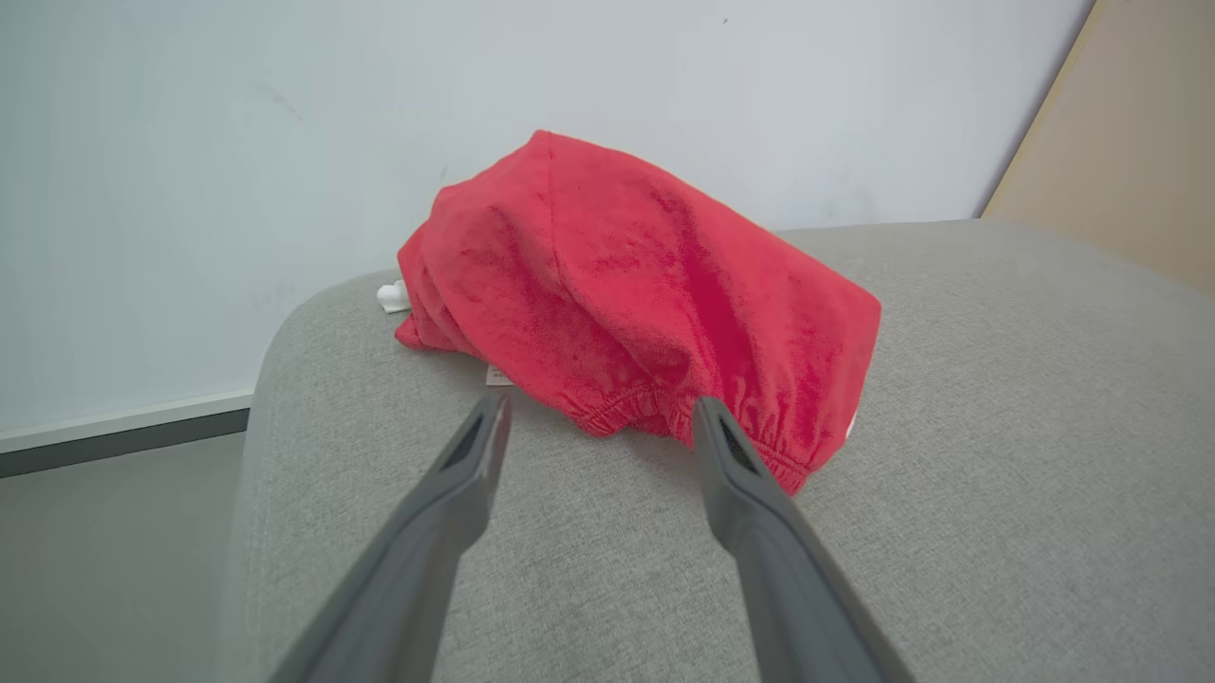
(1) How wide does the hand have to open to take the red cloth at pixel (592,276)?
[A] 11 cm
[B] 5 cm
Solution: A
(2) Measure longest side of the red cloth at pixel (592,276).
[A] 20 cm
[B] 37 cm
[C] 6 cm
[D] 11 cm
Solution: A
